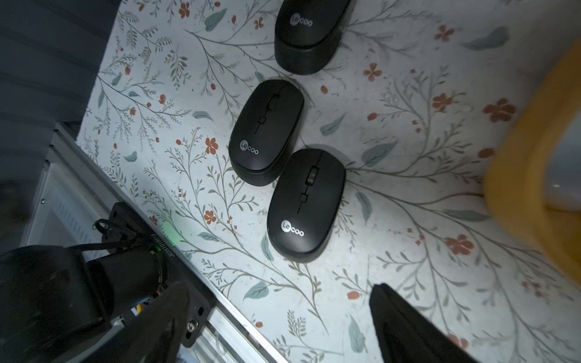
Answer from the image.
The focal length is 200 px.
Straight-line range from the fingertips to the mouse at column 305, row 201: 8.4 centimetres.
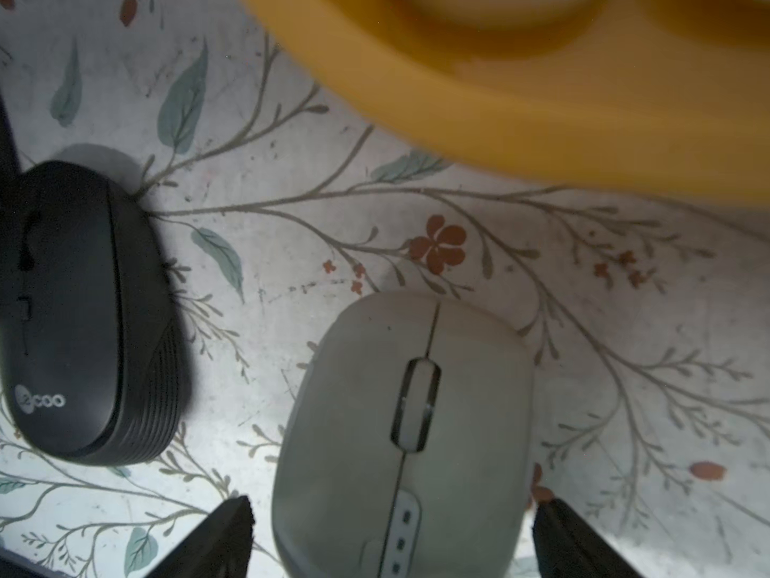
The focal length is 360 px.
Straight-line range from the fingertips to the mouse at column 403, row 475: 2.1 centimetres.
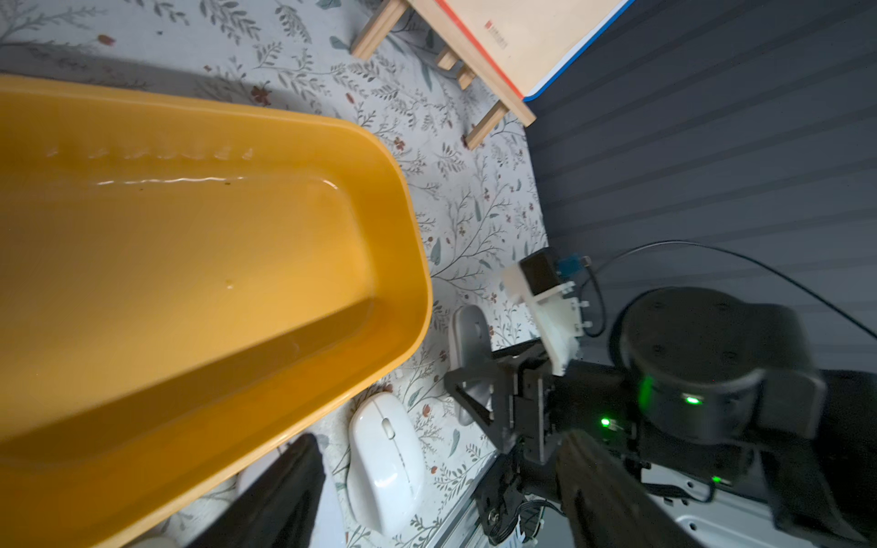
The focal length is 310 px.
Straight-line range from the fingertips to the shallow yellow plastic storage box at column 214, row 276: 17.7 centimetres.
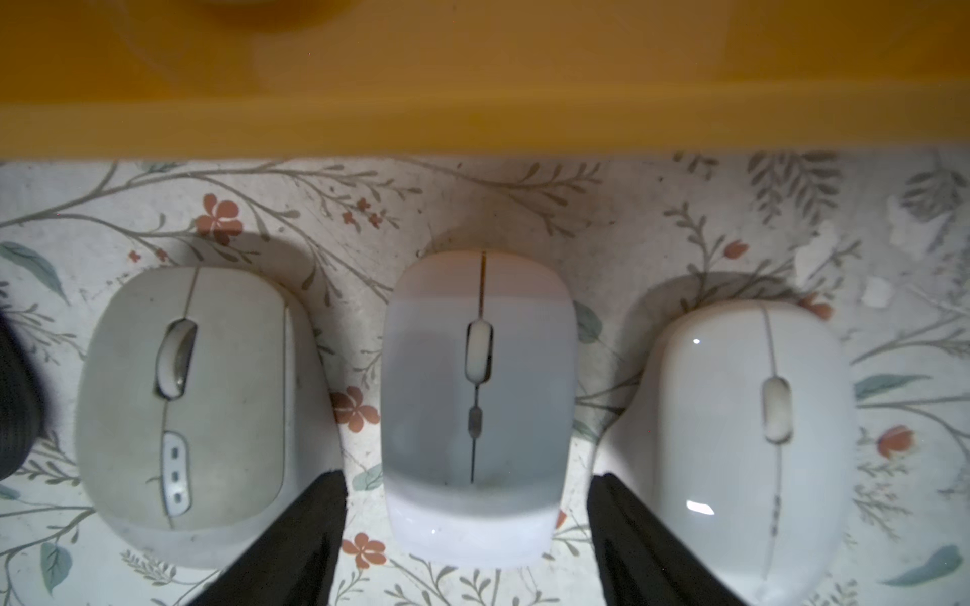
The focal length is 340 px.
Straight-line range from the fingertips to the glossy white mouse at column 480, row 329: 4.3 centimetres.
